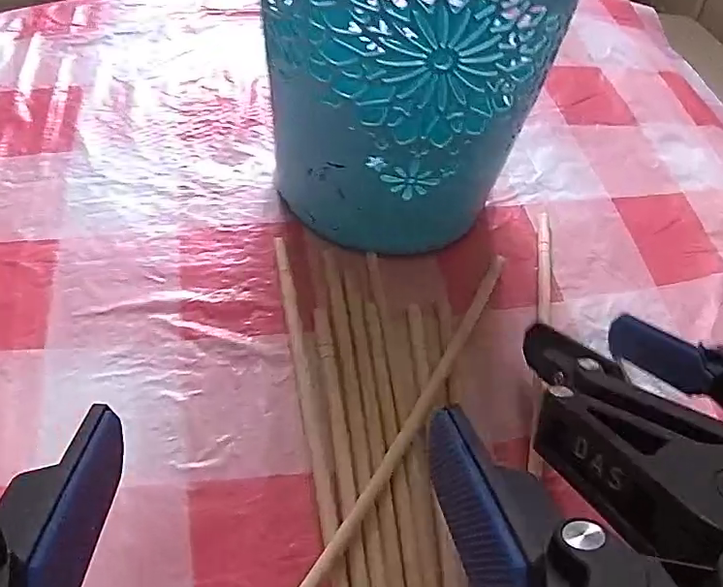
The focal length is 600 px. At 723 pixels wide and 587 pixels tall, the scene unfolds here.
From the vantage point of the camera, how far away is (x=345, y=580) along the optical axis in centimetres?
17.9

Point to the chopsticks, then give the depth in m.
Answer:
(372, 467), 0.204 m

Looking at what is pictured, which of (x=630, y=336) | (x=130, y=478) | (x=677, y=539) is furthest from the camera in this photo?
(x=630, y=336)

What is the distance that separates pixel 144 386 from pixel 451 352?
11.8 centimetres

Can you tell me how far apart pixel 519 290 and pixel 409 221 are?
2.40 inches

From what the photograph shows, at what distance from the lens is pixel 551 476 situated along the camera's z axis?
209 mm

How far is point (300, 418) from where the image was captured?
0.211 metres

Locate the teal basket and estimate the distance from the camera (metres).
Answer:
(411, 41), 0.167 metres

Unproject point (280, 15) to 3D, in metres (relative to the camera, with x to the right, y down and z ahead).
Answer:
(-0.025, -0.092, 0.182)

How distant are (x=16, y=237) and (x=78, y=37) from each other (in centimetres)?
16.4

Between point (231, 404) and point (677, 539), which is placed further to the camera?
point (231, 404)

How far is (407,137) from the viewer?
200 mm

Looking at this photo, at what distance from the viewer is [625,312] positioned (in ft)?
0.846

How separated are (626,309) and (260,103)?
213 mm

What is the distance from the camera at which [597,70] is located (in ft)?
1.204

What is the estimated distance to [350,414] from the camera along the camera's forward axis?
0.214m

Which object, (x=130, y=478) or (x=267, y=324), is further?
(x=267, y=324)

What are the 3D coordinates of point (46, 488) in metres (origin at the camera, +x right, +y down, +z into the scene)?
(-0.050, 0.033, 0.084)

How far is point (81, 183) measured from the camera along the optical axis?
0.843ft

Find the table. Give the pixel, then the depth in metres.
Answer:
(81,254), 0.236 metres
